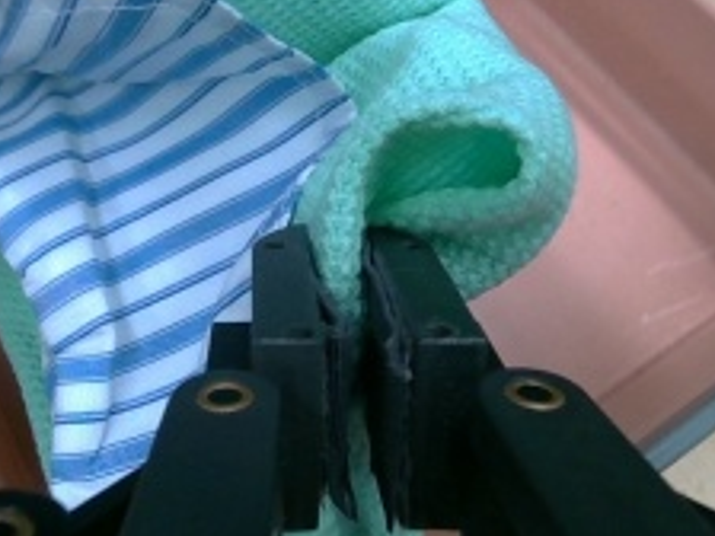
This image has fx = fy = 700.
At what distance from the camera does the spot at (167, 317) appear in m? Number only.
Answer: 0.100
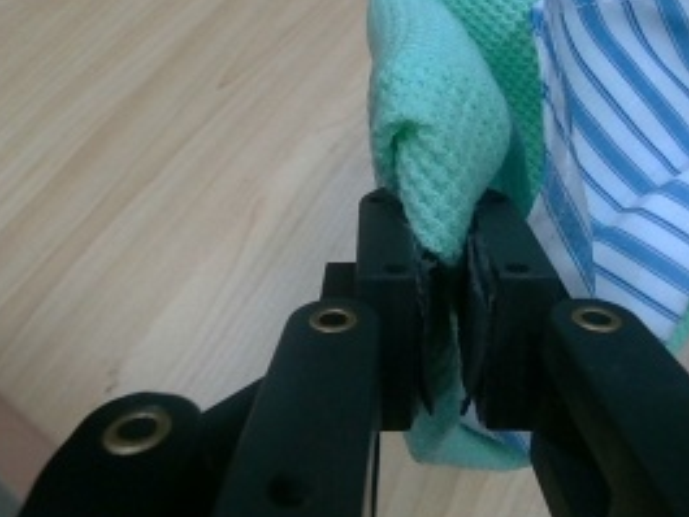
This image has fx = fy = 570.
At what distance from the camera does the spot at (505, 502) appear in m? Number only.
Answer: 0.206
